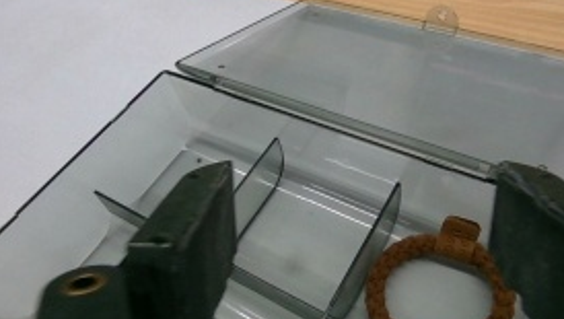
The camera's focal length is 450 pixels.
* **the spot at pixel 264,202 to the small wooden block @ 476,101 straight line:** Small wooden block not visible
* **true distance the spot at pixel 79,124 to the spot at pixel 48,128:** 0.8 in
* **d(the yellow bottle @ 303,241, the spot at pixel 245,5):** Not in view
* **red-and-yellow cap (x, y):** Not in the image
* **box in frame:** Yes
